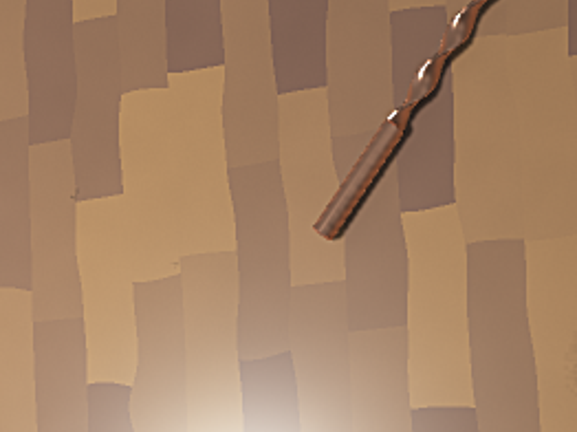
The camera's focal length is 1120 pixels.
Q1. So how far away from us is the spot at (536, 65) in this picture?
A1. About 28.2cm from the camera.

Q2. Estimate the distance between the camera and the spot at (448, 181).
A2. Around 28.4cm.

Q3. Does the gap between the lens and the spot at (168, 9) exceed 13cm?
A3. yes

